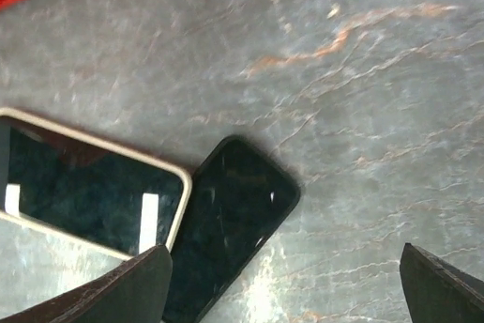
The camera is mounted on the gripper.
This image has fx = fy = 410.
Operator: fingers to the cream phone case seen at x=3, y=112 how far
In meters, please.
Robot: Close to 0.261 meters.
